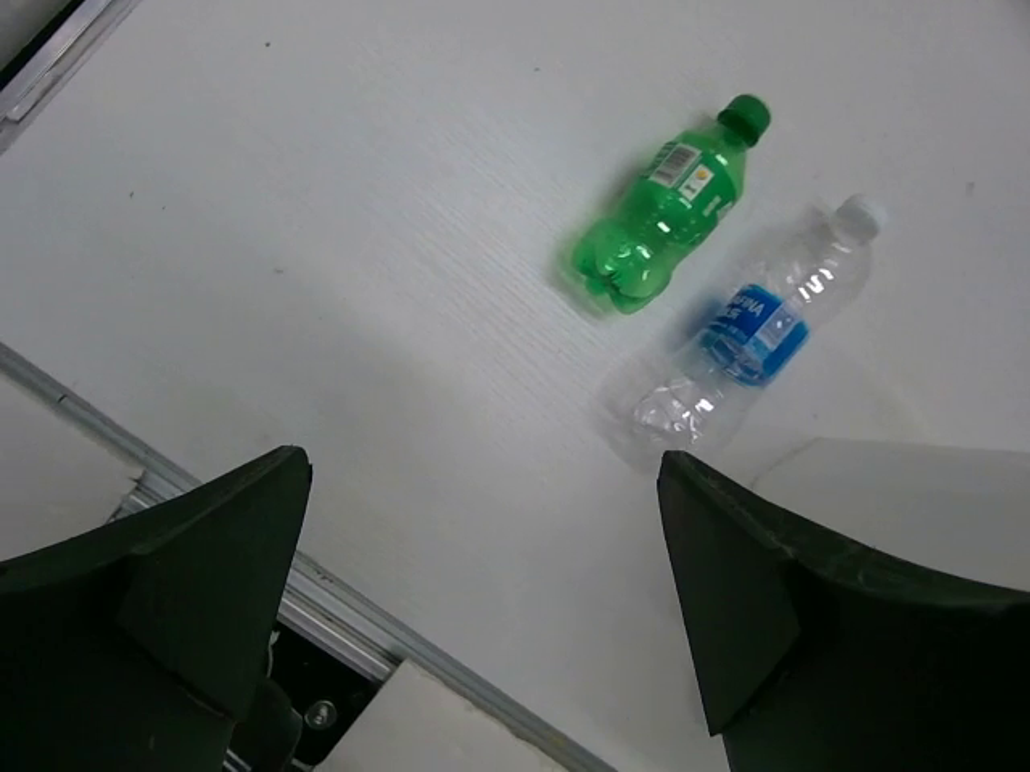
Given the location of the blue label @ (x=752, y=338), what camera-frame translation (left/right, up/down, forward/back) would bring the glossy green bottle @ (x=628, y=256) to it? (Unit: centimeters)
=> 8.1 centimetres right, 5.0 centimetres down and 1.0 centimetres forward.
Does the blue label @ (x=752, y=338) span less than 10 centimetres in width?
=> Yes.
Assess: is the glossy green bottle @ (x=628, y=256) narrow enough for a finger spread of 8.4 centimetres?
=> Yes.
